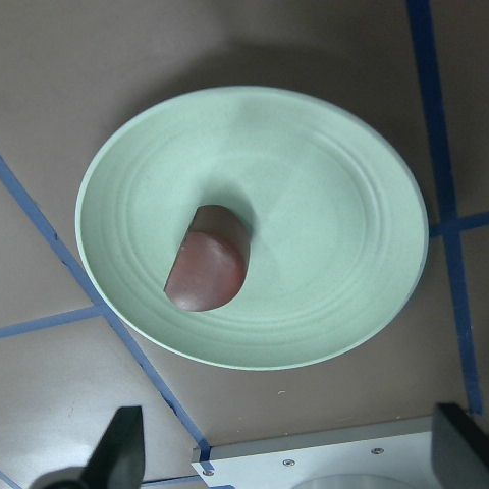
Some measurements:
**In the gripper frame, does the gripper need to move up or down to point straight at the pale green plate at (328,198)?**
Move up.

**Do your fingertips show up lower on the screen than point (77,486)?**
No.

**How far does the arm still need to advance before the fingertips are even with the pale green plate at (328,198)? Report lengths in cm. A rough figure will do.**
12 cm in the pointing direction.

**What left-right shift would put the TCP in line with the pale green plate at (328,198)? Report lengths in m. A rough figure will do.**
Looks like 0.03 m right.

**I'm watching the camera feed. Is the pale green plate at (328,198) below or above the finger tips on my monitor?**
In the picture, the pale green plate at (328,198) is above the finger tips.

